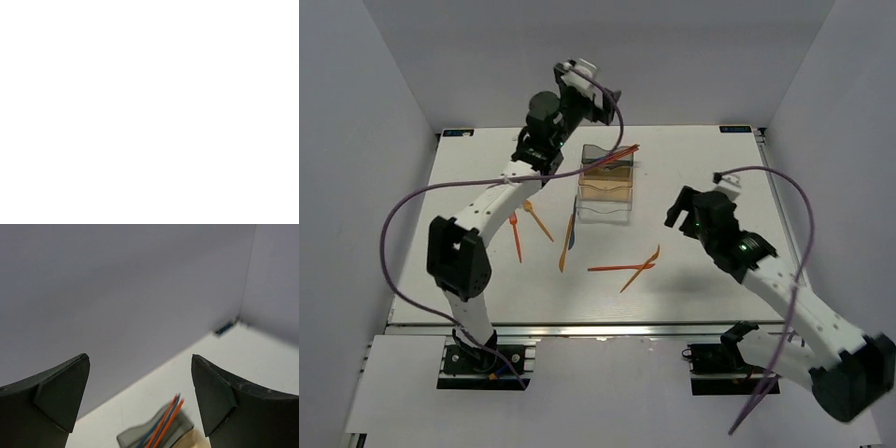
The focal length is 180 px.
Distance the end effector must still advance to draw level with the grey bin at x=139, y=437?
1.0 centimeters.
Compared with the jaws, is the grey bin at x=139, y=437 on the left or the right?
Left.
